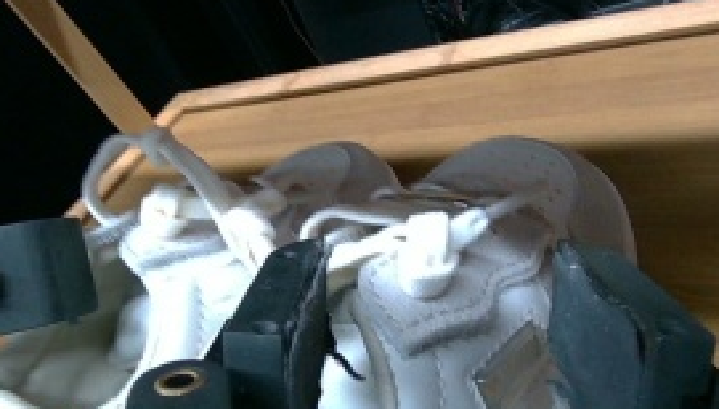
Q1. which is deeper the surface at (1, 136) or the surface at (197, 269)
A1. The more distant is the surface at (1, 136).

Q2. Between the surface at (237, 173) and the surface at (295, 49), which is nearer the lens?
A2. Looks like the surface at (237, 173).

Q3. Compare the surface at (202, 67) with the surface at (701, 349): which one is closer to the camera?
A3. It looks like the surface at (701, 349) is nearer.

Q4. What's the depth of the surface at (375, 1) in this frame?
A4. The camera is 1592 mm from the surface at (375, 1).

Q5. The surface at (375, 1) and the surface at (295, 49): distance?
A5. approx 254 mm

